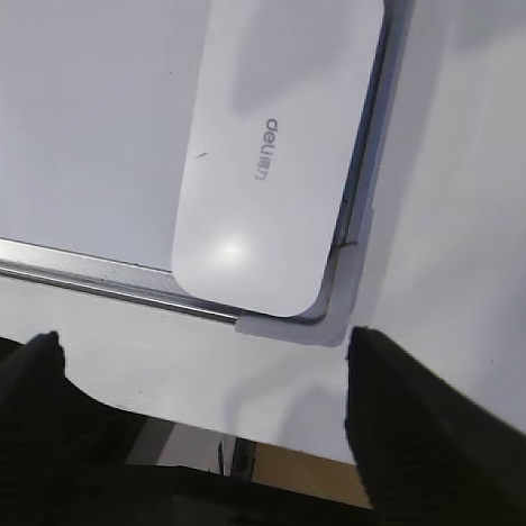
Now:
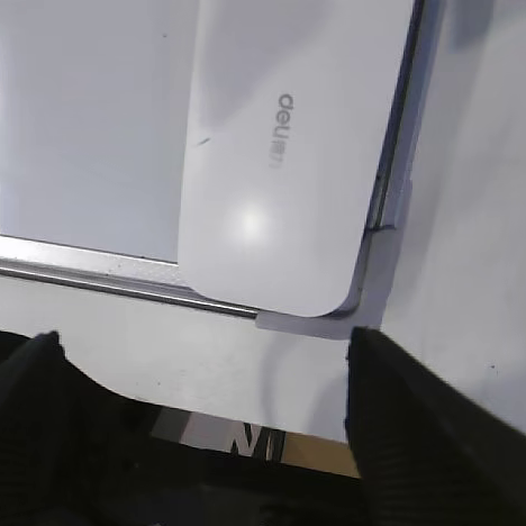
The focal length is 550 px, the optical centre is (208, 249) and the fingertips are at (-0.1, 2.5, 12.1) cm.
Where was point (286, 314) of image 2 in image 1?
[264, 314]
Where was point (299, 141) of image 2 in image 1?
[283, 158]
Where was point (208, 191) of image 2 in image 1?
[203, 197]
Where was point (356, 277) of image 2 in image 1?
[325, 284]
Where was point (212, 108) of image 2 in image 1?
[212, 126]
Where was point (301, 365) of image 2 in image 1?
[279, 373]
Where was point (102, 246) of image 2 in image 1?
[99, 253]
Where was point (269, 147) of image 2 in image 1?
[257, 163]
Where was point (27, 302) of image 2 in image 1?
[27, 307]
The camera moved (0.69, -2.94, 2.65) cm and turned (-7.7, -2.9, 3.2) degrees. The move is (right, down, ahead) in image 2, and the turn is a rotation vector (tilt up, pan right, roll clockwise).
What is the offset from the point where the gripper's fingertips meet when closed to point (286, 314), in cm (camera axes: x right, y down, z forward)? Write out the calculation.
Same point in image 1: (264, 314)
Lens distortion: small
Corrected for the turn = (264, 314) rotated by (7.7, 2.9, -3.2) degrees = (293, 236)
Disparity in y = 236 - 314 = -78 px
Pixels from centre = 236 - 249 = -13 px
Depth = (focal length * move down - pixels from centre * move ahead) / disparity = (550 * (-2.94) - (-13) * 2.65) / (-78) = (-1617 - (-34.45)) / (-78) = -1582.55 / (-78) = 20.3 cm
Right of the camera = (x - centre x) * depth / focal length = (286 - 208) * 20.3 / 550 = 2.9 cm
Down from the camera = (y - centre y) * depth / focal length = (314 - 249) * 20.3 / 550 = 2.4 cm
From the fingertips = (right, down, depth) - fingertips = (2.9, 2.4, 20.3) - (-0.1, 2.5, 12.1) = (3.0, -0.1, 8.2) cm
Between the fingers? no
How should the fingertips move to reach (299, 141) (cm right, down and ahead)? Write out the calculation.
Same point in image 1: (283, 158)
Lens distortion: small
Corrected for the turn = (283, 158) rotated by (7.7, 2.9, -3.2) degrees = (307, 74)
Disparity in y = 74 - 141 = -67 px
Pixels from centre = 74 - 249 = -175 px
Depth = (focal length * move down - pixels from centre * move ahead) / disparity = (550 * (-2.94) - (-175) * 2.65) / (-67) = (-1617 - (-463.75)) / (-67) = -1153.25 / (-67) = 17.2 cm
Right of the camera = (x - centre x) * depth / focal length = (299 - 208) * 17.2 / 550 = 2.8 cm
Down from the camera = (y - centre y) * depth / focal length = (141 - 249) * 17.2 / 550 = -3.4 cm
From the fingertips = (right, down, depth) - fingertips = (2.8, -3.4, 17.2) - (-0.1, 2.5, 12.1) = (2.9, -5.9, 5.1) cm
Between the fingers? no
